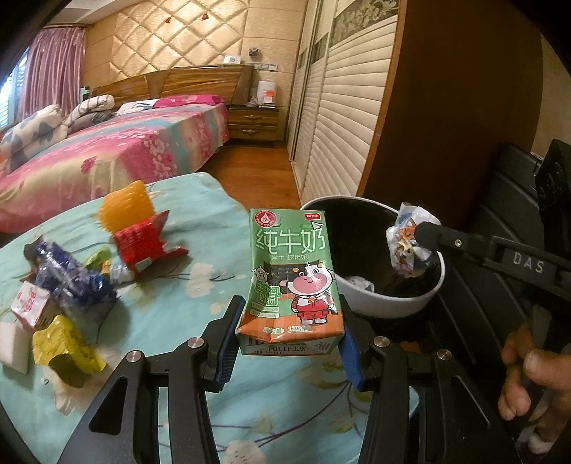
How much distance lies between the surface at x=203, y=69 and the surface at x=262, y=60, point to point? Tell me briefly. The distance of the surface at x=203, y=69 from the surface at x=262, y=60 is about 24.3 in.
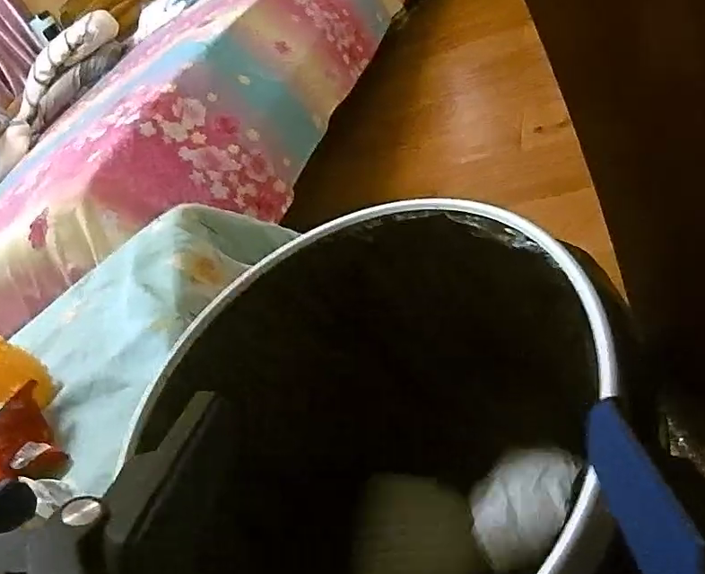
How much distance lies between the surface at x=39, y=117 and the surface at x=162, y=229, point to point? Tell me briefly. The distance of the surface at x=39, y=117 from the surface at x=162, y=229 is about 74.5 in.
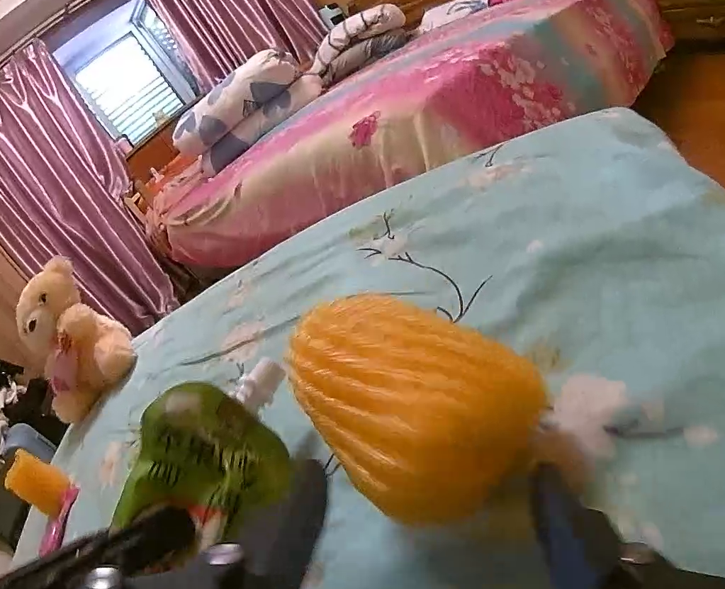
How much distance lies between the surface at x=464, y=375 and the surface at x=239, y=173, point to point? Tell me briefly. The distance of the surface at x=464, y=375 from the surface at x=239, y=173 is about 49.0 in.
